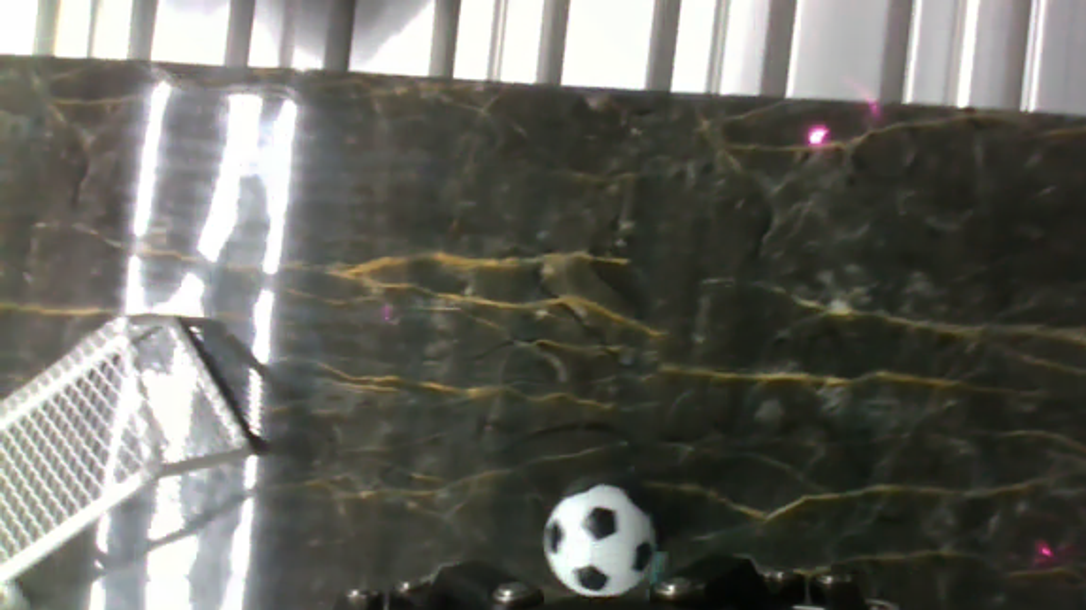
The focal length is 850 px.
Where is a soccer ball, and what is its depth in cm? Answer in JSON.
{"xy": [597, 541], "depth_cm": 26.6}
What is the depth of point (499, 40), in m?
0.311
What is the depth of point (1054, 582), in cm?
28.3
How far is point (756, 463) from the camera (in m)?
0.296
